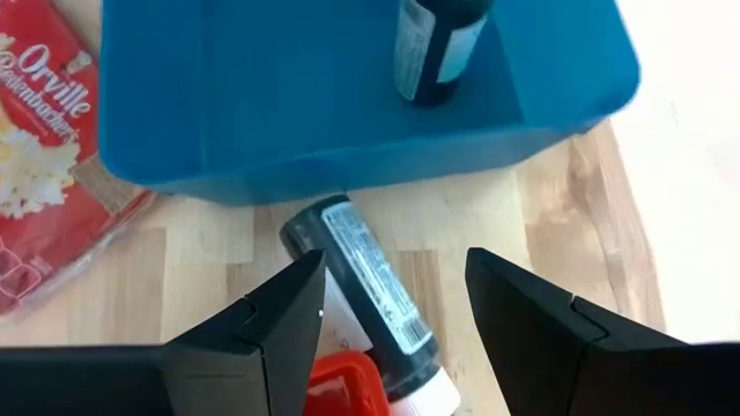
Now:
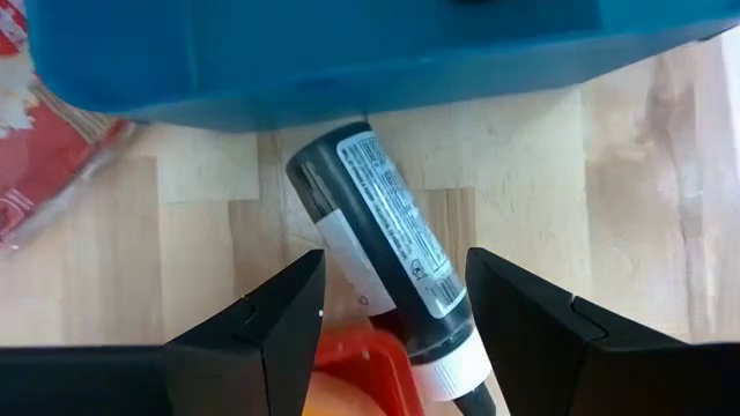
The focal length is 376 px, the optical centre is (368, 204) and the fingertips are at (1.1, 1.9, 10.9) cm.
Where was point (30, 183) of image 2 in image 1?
[53, 250]
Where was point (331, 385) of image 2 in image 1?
out of view
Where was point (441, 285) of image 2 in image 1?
[410, 326]
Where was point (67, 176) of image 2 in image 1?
[88, 243]
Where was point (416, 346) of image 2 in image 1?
[390, 381]
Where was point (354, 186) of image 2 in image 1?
[336, 244]
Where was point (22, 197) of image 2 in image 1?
[44, 263]
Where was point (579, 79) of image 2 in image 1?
[511, 160]
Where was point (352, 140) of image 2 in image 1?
[335, 208]
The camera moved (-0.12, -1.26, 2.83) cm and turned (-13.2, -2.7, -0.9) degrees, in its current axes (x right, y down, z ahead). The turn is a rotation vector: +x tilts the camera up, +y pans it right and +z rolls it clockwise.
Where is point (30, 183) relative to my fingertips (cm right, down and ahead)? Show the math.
Same point in image 1: (53, 250)
Lens distortion: small
Without the rotation = (53, 250) rotated by (13.2, 2.7, 0.9) degrees = (82, 158)
Disparity in x = 82 - 30 = 52 px
Pixels from centre = 82 - 368 = -286 px
Depth = (focal length * move right - pixels from centre * move ahead) / disparity = (376 * (-0.12) - (-286) * 2.83) / 52 = (-45.12 - (-809.38)) / 52 = 764.26 / 52 = 14.7 cm
Right of the camera ~ -13.4 cm
Down from the camera ~ -0.8 cm
From the fingertips = (right, down, depth) - fingertips = (-13.4, -0.8, 14.7) - (1.1, 1.9, 10.9) = (-14.5, -2.7, 3.8) cm
Is that point where the fingertips would close? no
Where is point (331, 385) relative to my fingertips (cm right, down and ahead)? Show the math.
Same point in image 1: out of view, so can't triangulate
Estimated depth ~ 12.9 cm
Right of the camera = (x - centre x) * depth / focal length = (331 - 368) * 12.9 / 376 = -1.3 cm
Down from the camera = (y - centre y) * depth / focal length = (385 - 204) * 12.9 / 376 = 6.2 cm
From the fingertips = (right, down, depth) - fingertips = (-1.3, 6.2, 12.9) - (1.1, 1.9, 10.9) = (-2.4, 4.3, 2.0) cm
Is that point where the fingertips would close? no
